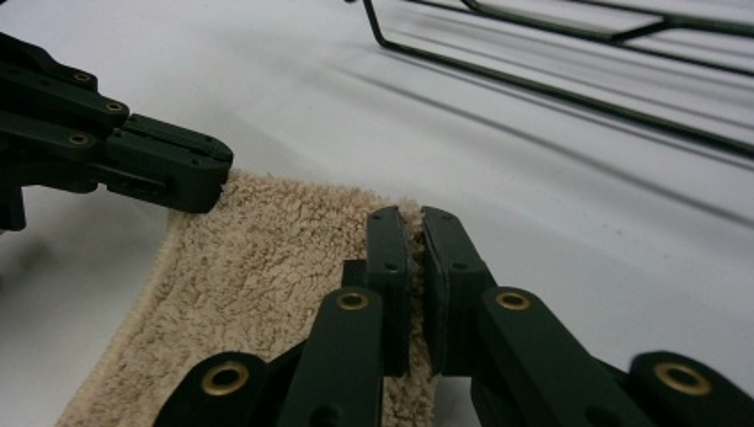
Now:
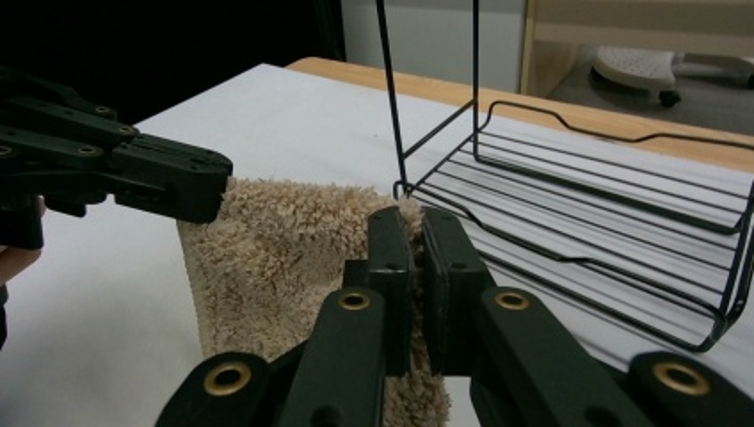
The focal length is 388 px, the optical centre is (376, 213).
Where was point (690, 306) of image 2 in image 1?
out of view
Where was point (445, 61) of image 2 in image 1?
out of view
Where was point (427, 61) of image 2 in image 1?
out of view
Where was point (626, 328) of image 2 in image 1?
[714, 156]
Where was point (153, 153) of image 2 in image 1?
moved
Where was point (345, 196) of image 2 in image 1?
moved
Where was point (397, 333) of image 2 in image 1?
on the gripper
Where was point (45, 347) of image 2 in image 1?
out of view
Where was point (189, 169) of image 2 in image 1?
moved
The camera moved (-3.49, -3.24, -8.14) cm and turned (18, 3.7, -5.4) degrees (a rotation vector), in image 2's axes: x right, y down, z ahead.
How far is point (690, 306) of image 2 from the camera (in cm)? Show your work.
Same point in image 1: out of view, so can't triangulate
Depth by eye ≈ 22.9 cm
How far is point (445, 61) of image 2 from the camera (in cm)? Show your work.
Same point in image 1: out of view, so can't triangulate
Depth by eye ≈ 160.6 cm
